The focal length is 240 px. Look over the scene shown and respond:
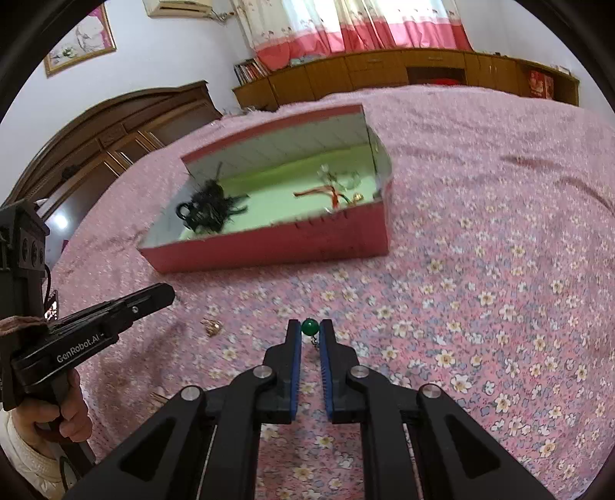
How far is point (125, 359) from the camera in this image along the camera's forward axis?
0.605 feet

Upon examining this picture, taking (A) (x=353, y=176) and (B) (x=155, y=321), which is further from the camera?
(A) (x=353, y=176)

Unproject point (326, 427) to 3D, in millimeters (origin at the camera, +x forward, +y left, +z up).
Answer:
(105, -10, -86)

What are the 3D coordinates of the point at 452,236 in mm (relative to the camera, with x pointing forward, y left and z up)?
(159, -114, 23)

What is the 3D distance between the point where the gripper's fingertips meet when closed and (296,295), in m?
0.047

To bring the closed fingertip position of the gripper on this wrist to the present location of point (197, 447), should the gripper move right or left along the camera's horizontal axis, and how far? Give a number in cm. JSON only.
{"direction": "left", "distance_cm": 3.3}

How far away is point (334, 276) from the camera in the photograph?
0.579ft

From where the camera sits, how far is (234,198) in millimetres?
314

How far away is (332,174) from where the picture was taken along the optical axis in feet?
0.907

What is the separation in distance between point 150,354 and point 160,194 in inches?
19.86

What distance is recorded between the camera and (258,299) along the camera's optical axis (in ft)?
0.597

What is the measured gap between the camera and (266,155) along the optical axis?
29.0 centimetres

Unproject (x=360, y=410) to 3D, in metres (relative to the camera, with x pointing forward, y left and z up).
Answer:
(0.063, -0.016, -0.045)

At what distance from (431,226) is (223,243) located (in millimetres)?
174

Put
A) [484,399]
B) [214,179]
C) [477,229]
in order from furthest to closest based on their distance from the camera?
[214,179] → [477,229] → [484,399]

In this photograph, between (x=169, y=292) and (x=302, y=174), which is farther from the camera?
(x=302, y=174)

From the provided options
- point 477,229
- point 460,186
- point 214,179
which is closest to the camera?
point 477,229

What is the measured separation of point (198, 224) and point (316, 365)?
0.235m

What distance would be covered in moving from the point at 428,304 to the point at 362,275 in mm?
54

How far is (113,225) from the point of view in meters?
0.478

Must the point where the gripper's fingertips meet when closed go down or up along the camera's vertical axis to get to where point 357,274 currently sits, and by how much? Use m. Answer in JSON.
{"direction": "up", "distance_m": 0.031}

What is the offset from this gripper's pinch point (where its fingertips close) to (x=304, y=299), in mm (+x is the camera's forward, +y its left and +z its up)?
(40, 4, 13)

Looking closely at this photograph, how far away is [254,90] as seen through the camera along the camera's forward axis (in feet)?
6.707

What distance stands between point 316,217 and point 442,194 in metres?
0.133

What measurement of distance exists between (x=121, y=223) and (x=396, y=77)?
2.539 m

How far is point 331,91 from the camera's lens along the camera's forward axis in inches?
76.45
